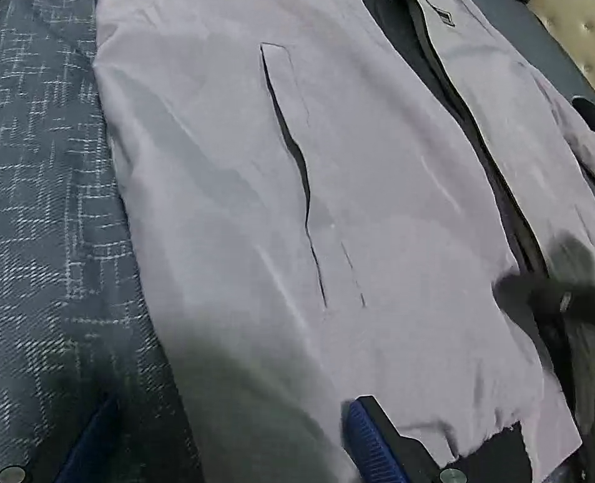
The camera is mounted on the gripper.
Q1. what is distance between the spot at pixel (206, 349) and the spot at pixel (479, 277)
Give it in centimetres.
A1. It comes to 13.6 cm.

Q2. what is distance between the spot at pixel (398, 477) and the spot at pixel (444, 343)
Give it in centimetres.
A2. It comes to 8.3 cm.

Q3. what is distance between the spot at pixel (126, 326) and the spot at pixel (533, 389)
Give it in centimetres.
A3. It comes to 18.8 cm.

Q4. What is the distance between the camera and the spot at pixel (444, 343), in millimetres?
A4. I'd say 145 mm.

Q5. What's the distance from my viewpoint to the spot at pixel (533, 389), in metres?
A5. Roughly 0.155 m from the viewpoint.

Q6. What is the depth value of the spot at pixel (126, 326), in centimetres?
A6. Roughly 11.2 cm.

